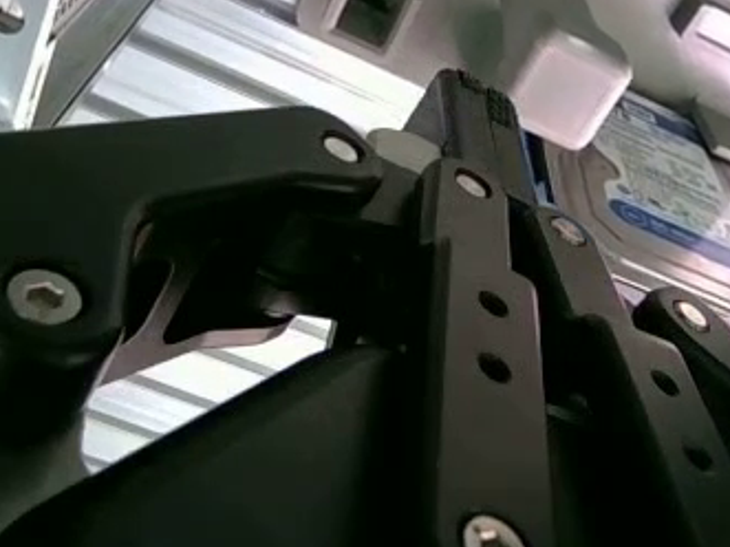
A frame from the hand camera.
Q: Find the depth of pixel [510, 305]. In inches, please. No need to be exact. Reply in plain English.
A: Relative to the camera, pixel [510, 305] sits at a depth of 4 inches.
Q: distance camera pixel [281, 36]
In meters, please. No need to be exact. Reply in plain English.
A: The distance between the lens and pixel [281, 36] is 0.37 meters.
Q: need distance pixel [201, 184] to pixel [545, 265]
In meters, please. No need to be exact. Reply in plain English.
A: The segment joining pixel [201, 184] and pixel [545, 265] has a length of 0.05 meters.
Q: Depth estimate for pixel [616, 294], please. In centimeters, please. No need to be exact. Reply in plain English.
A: In camera coordinates, pixel [616, 294] has a depth of 12 centimeters.
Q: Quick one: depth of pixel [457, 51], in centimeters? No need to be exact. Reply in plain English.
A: From where the picture was taken, pixel [457, 51] is about 36 centimeters away.
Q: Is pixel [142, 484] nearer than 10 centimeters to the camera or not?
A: Yes.
